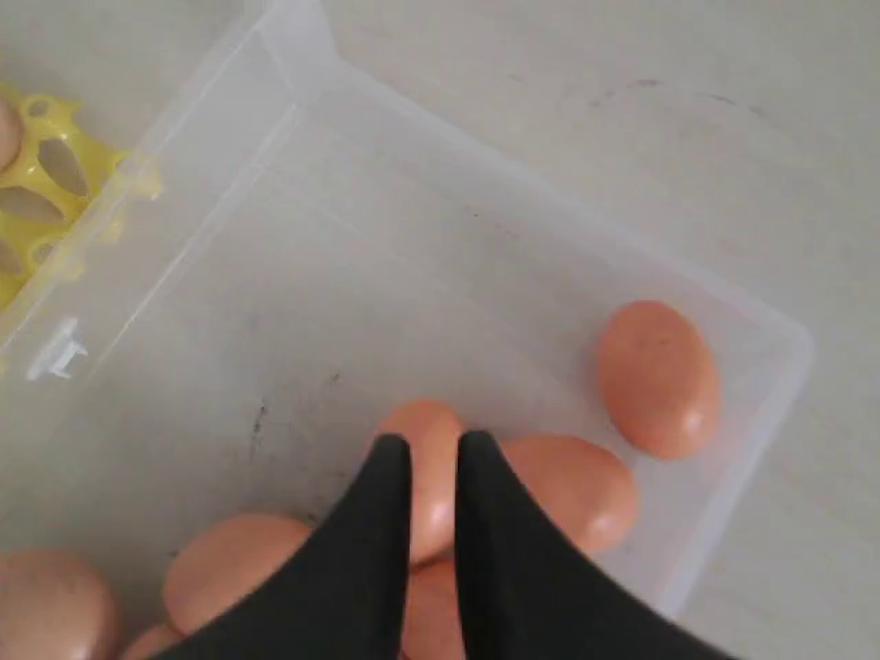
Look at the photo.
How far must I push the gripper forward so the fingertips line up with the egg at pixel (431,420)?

4.7 in

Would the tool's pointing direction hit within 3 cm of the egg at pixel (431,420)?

No

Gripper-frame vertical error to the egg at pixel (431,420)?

2.3 in down

